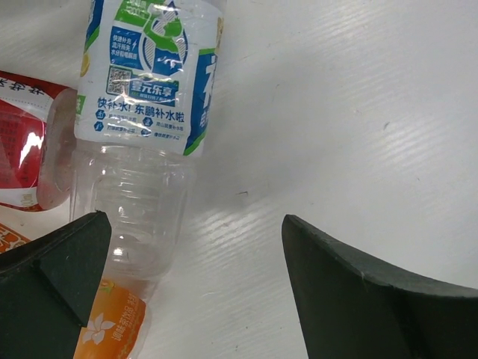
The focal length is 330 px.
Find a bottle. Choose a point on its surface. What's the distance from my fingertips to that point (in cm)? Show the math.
Where the fingertips would meet: at (194, 219), depth ~ 14.9 cm
Bottle: at (152, 40), depth ~ 14.3 cm
Forward = object depth - fingertip depth = 14.3 - 14.9 = -0.6 cm
Right of the fingertips ~ -1.8 cm
Down from the fingertips ~ -7.9 cm
Total distance = sqrt(forward**2 + right**2 + down**2) = sqrt((-0.6)**2 + (-1.8)**2 + (-7.9)**2) = 8.1 cm
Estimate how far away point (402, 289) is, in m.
0.064
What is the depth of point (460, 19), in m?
0.210
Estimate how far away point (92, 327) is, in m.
0.171
